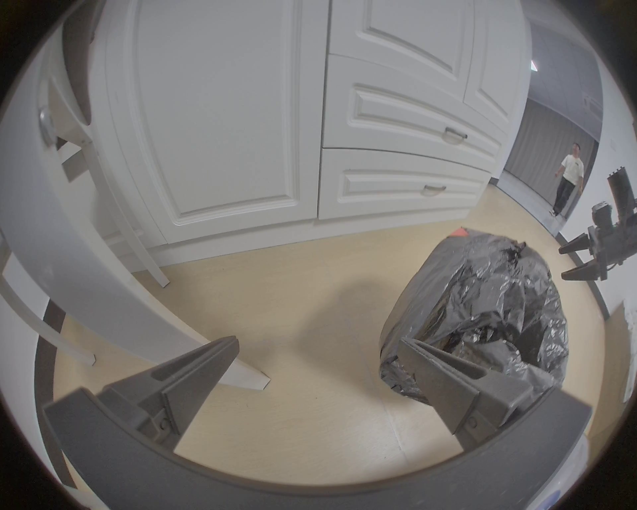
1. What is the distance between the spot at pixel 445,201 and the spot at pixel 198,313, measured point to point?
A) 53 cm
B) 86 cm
B
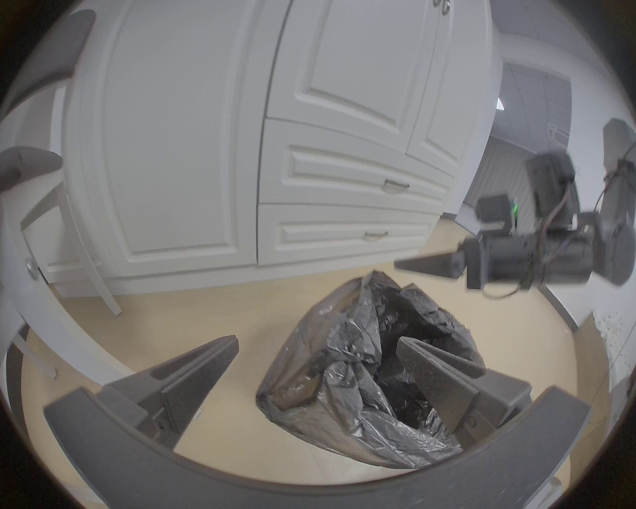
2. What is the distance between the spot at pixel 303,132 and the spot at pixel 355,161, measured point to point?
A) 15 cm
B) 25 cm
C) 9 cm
A
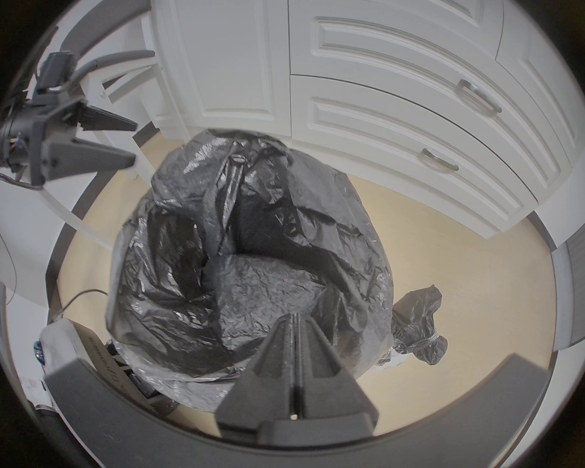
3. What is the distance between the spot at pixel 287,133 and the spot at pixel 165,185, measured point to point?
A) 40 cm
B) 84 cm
A
